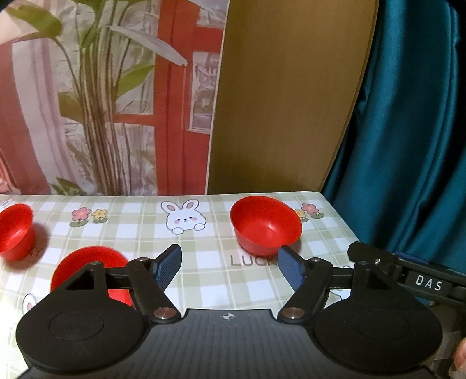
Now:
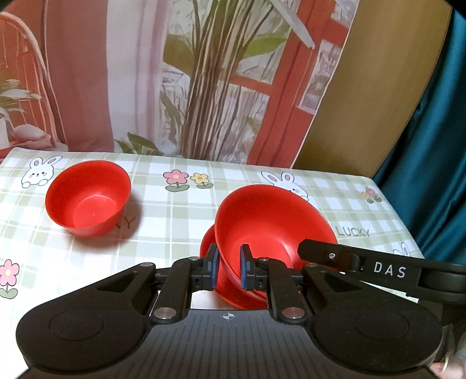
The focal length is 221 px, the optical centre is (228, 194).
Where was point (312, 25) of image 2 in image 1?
[178, 41]
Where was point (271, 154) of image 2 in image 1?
[179, 183]
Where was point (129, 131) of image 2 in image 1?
[56, 175]
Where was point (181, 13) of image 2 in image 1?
[62, 73]
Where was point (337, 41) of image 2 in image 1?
[212, 47]
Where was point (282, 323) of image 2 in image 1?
on the gripper
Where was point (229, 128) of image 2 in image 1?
[129, 163]
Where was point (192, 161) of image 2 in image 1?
[102, 198]
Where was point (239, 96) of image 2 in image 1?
[126, 132]
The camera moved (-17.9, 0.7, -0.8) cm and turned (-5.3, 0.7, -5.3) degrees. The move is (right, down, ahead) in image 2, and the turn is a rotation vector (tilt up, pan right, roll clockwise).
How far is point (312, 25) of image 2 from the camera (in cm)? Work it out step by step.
In image 1: (178, 41)
Lens distortion: too large to triangulate
Estimated depth ≈ 23.7 cm
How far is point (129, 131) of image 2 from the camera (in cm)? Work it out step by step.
In image 1: (56, 175)
Lens distortion: too large to triangulate
Estimated depth ≈ 34.2 cm
